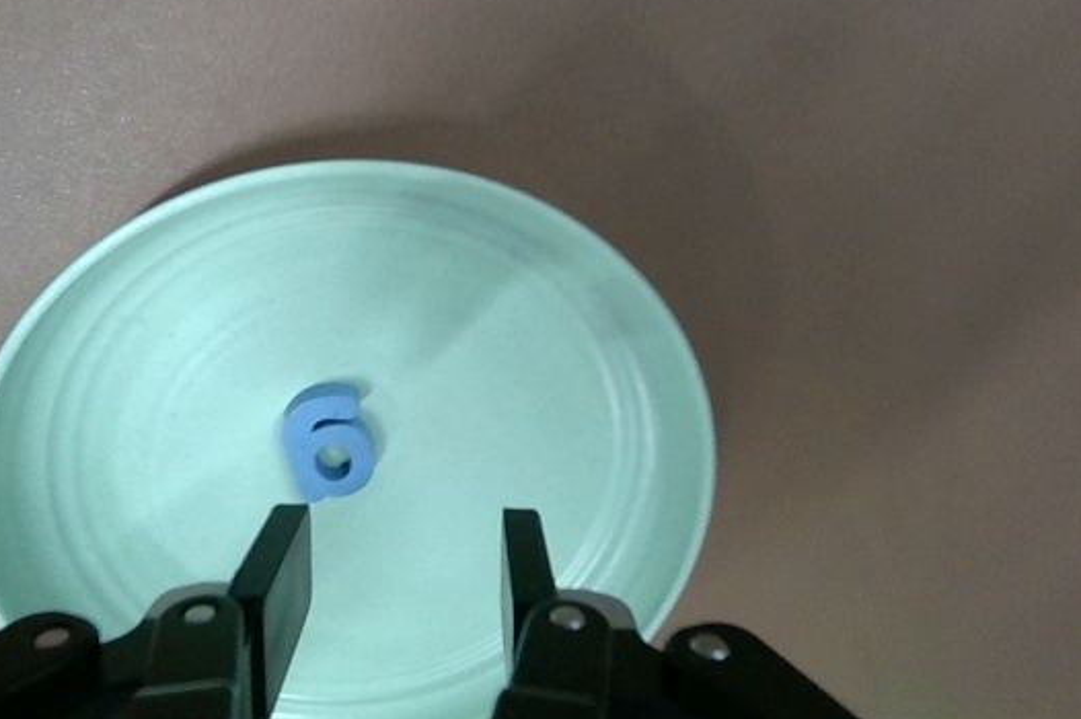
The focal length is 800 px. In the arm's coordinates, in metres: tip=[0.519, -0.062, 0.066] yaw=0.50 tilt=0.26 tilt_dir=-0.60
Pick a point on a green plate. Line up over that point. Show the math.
Green plate: pixel (572, 327)
Spot straight below the gripper: (389, 415)
Gap right in the image ≈ 0.052 m
Gap up in the image ≈ 0.025 m
Image right, in the arm's axes = (cos(yaw), sin(yaw)) = (cos(0.50), sin(0.50)) = (0.878, 0.479)
Image up, in the arm's axes = (-sin(yaw), cos(yaw)) = (-0.479, 0.878)
Move = gap right × image right + gap up × image up = 0.052 × (0.878, 0.479) + 0.025 × (-0.479, 0.878) = (0.034, 0.047) m
Goal = tip + move = (0.519, -0.062) + (0.034, 0.047) = (0.553, -0.015) m
Length of the move = √(0.034² + 0.047²) = 0.058 m
Already lined up (within 0.02 m)? 0.058 ≥ 0.02, so no
